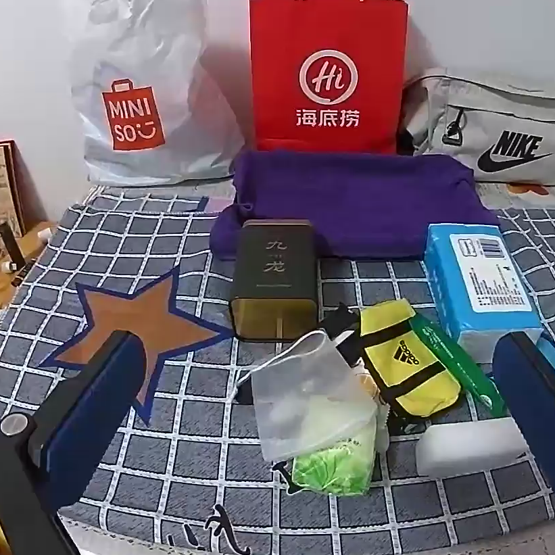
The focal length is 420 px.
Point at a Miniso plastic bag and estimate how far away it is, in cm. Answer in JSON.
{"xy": [156, 119], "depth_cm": 51.9}
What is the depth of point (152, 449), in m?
0.280
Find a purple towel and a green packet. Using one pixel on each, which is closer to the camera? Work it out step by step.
Purple towel: at (366, 205), depth ≈ 58.6 cm
Green packet: at (449, 352), depth ≈ 33.2 cm
Comparison: 33.2 < 58.6
Answer: green packet
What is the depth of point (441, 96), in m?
0.627
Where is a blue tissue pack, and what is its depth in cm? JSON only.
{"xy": [483, 300], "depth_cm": 36.5}
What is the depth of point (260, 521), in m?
0.240
